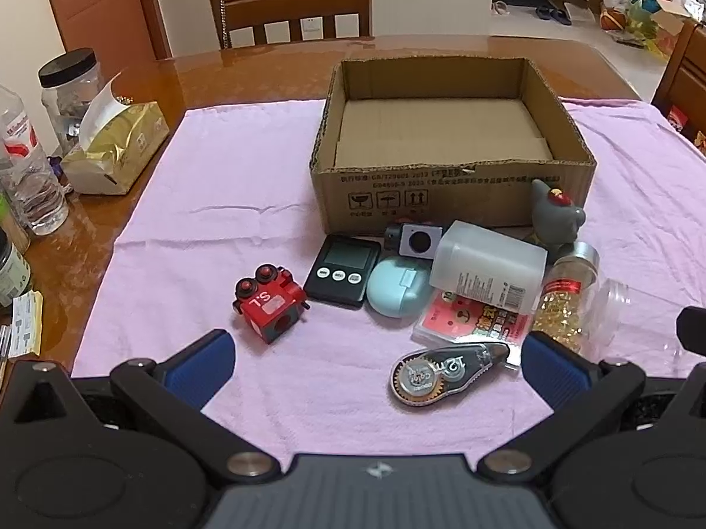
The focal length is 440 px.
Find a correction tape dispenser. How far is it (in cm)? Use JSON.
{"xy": [446, 373], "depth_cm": 29.5}
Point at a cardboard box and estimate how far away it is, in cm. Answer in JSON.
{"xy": [455, 181], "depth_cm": 36.6}
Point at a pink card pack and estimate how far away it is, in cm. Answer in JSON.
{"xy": [472, 320], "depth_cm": 33.1}
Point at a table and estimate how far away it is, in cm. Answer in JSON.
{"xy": [242, 63], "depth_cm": 71.5}
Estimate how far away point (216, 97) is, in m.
0.633
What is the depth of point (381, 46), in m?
0.737
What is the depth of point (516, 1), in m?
3.381
